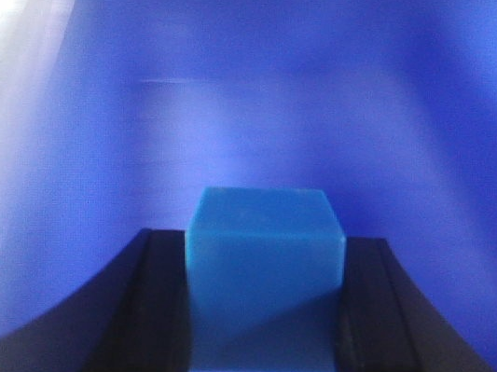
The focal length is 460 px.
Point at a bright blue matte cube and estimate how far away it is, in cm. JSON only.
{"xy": [266, 249], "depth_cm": 9.7}
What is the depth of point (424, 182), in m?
0.426
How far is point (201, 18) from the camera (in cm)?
43.1
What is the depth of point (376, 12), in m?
0.464
